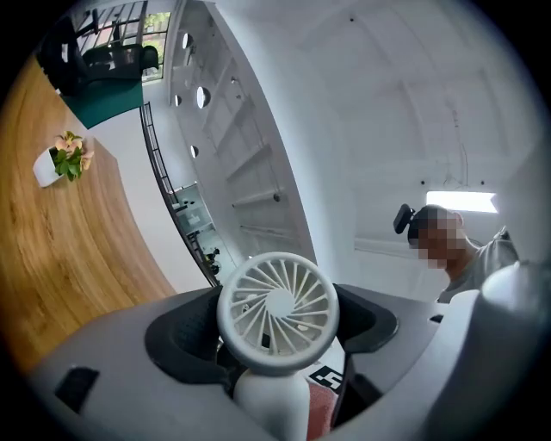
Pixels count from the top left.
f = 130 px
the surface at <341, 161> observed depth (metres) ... 2.12
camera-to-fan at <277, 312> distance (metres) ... 0.08
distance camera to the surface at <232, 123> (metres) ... 3.74
